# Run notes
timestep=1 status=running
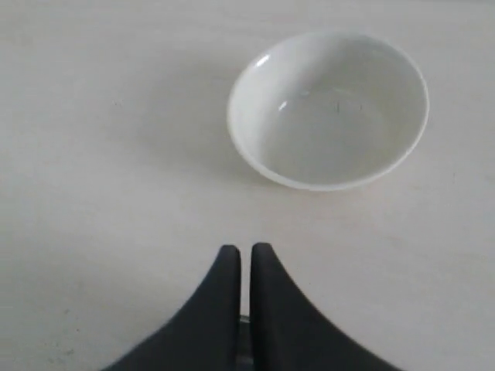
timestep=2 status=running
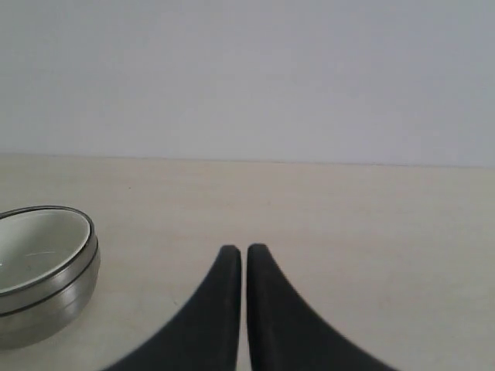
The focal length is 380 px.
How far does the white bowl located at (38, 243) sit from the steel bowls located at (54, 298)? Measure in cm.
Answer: 10.6 cm
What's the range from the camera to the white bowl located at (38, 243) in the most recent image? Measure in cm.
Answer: 40.1 cm
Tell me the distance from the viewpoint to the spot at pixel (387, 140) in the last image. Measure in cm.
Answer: 67.5 cm
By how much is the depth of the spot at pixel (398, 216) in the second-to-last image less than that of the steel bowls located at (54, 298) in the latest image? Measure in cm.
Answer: 5.8 cm
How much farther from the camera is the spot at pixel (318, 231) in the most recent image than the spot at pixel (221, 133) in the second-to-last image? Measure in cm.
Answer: 18.1 cm
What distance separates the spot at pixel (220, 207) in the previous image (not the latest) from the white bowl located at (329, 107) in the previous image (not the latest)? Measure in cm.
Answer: 12.2 cm
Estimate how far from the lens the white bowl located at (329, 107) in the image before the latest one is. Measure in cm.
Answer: 31.5 cm
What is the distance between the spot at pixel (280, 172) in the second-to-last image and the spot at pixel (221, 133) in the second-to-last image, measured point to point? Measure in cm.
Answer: 6.5 cm
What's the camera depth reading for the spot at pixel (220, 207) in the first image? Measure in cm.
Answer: 28.8 cm
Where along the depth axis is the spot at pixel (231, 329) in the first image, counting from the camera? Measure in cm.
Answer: 7.2 cm
